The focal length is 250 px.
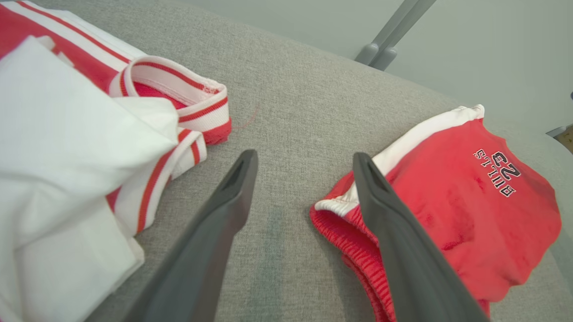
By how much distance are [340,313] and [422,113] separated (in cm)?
22.0

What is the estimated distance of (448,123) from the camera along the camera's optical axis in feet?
0.788

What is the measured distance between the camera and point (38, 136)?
78 millimetres

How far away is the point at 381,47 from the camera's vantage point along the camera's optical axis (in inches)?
21.56

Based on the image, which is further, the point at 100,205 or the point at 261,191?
the point at 261,191

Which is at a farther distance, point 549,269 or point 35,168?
point 549,269

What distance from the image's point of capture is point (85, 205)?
0.090 m

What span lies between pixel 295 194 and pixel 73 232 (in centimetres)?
11.2

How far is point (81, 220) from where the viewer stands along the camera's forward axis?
0.326 ft

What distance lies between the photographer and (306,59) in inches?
8.80

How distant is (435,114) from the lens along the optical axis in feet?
0.882

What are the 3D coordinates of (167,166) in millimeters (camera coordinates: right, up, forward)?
(-55, -3, 114)

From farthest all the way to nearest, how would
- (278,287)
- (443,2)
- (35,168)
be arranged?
(443,2) → (278,287) → (35,168)

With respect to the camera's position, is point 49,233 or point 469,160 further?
point 469,160

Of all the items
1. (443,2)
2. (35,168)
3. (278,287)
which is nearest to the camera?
(35,168)

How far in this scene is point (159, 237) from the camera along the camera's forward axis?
12.5 cm

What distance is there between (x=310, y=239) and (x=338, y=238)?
0.017m

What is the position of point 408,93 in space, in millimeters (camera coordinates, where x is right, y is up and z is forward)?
(140, 77, 264)

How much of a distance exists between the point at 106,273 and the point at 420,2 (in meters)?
0.614

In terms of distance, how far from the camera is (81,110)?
8.4 cm

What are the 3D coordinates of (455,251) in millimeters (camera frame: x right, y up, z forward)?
(128, -69, 177)

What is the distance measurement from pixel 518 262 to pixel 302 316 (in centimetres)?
20.3

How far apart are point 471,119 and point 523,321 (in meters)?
0.199
